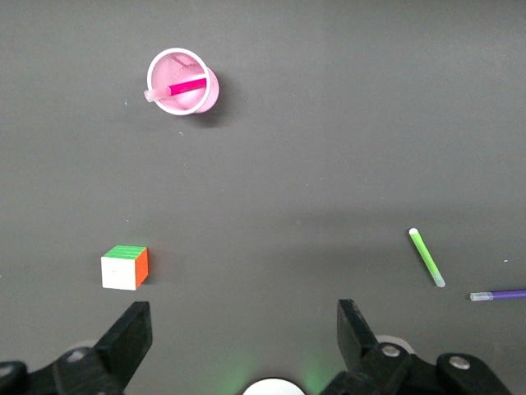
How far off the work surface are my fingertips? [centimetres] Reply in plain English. I'd estimate 42.7 centimeters.
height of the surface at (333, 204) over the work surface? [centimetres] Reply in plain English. It's 0.0 centimeters up.
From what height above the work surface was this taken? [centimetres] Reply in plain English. It's 57.1 centimeters up.
